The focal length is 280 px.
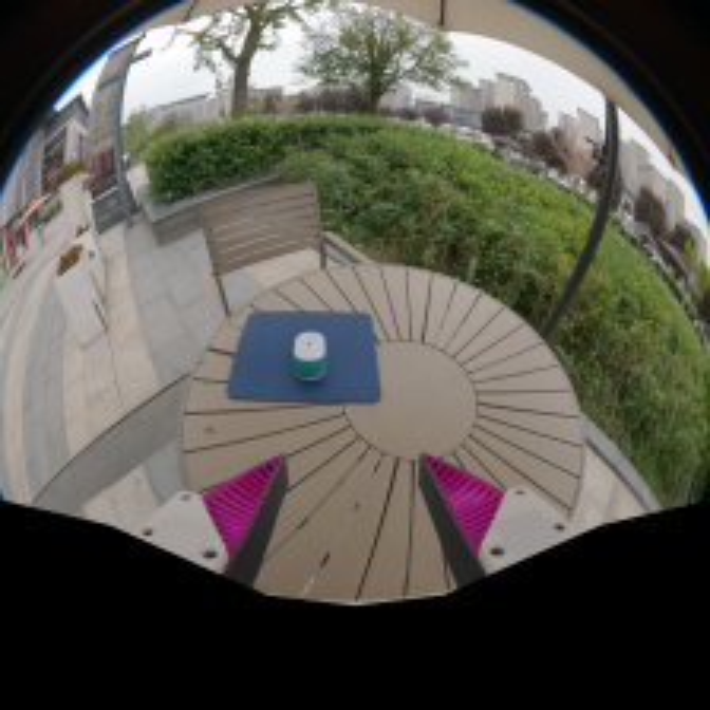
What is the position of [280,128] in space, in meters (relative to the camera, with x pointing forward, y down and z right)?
(2.463, -2.796, -0.929)

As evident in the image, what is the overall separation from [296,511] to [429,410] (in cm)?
26.0

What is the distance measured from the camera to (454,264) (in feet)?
6.027

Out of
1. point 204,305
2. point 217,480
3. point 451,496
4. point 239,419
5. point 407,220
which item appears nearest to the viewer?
point 451,496

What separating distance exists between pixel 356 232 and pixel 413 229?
536 mm

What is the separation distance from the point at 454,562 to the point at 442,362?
0.453 metres

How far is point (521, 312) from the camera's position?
156.8cm

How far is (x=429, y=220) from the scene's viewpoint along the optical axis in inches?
70.33

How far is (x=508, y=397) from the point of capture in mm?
463

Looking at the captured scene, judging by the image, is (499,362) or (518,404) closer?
(518,404)

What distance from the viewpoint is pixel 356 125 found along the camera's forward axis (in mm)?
2723

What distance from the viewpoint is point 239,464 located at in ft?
1.150

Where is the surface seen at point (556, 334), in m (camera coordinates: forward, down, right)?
(1.373, -0.120, 1.235)

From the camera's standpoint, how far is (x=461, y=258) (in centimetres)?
177.5

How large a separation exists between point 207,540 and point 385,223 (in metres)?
2.304

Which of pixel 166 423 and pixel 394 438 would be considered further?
pixel 166 423

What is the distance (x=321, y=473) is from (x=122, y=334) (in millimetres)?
1875

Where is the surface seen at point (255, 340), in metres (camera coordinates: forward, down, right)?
(0.497, -0.025, -0.188)

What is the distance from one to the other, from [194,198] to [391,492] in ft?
10.228

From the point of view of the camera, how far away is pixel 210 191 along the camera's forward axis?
2287mm

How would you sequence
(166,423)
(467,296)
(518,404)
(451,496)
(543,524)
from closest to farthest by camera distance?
(543,524)
(451,496)
(518,404)
(467,296)
(166,423)

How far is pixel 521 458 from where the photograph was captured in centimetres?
38.3

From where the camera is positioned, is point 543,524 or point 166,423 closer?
point 543,524
